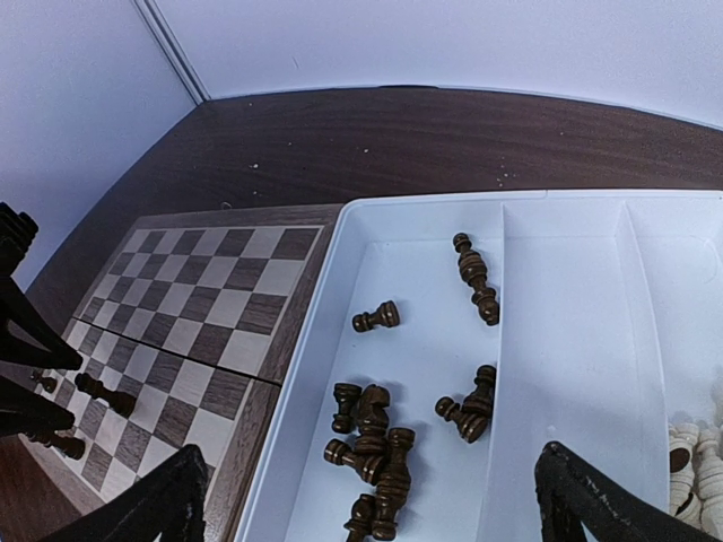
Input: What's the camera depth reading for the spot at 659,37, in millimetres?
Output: 248 millimetres
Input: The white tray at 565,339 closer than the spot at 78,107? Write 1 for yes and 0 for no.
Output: 1
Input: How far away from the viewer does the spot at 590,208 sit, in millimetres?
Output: 209 millimetres
